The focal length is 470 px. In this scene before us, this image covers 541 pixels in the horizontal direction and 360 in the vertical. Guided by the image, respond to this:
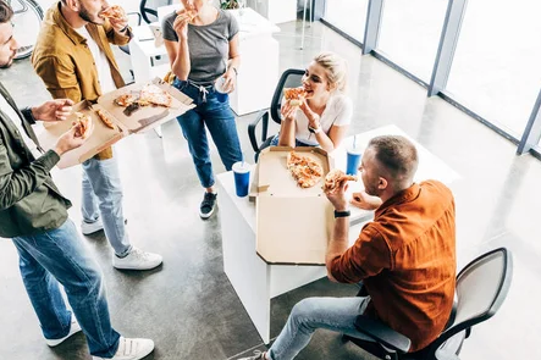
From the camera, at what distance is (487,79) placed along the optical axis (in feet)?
16.9

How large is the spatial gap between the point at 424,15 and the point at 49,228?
5.93m

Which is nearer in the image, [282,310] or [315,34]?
[282,310]

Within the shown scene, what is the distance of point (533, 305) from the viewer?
289cm

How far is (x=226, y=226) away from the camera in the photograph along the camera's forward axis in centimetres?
263

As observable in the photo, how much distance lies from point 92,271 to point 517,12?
21.0 feet

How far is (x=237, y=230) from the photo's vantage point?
96.5 inches

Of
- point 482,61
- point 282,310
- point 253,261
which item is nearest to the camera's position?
point 253,261

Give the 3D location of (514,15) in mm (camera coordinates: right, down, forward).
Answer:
(3266, -2204, 6195)

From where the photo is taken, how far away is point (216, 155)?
4.17 m

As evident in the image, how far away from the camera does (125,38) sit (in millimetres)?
2675

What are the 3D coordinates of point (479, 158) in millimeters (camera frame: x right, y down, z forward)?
(1872, -197, 4161)

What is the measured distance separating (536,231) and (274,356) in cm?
226

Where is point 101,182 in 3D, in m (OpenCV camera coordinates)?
(-0.97, 0.01, 2.69)

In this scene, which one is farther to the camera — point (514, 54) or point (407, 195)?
point (514, 54)

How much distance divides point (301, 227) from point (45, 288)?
135 centimetres

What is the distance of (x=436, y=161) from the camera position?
8.85 feet

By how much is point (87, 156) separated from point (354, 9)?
17.7ft

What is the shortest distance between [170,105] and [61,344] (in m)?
1.50

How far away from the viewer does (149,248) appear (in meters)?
3.28

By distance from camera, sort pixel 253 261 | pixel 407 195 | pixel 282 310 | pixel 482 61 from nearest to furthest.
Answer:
1. pixel 407 195
2. pixel 253 261
3. pixel 282 310
4. pixel 482 61

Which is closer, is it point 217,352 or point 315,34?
point 217,352

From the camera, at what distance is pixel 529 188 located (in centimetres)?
381
